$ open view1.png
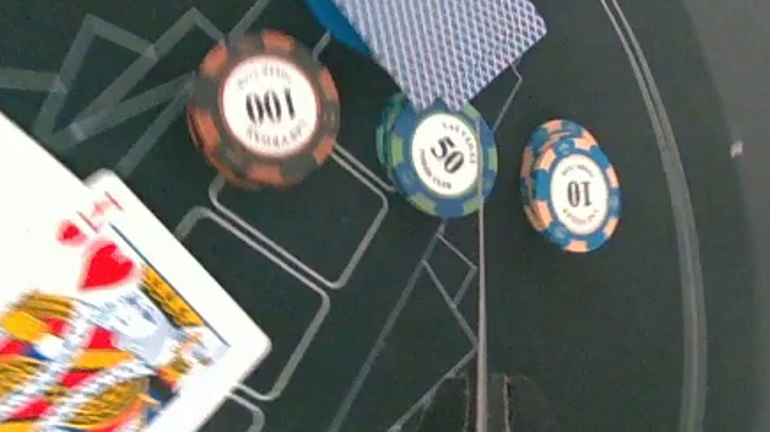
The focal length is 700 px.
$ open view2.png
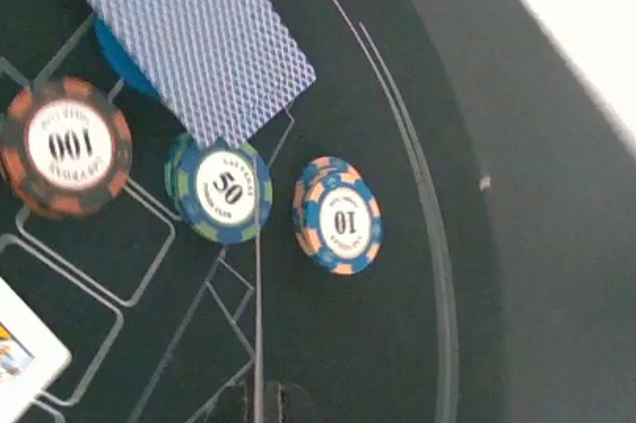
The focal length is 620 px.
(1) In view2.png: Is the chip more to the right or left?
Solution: left
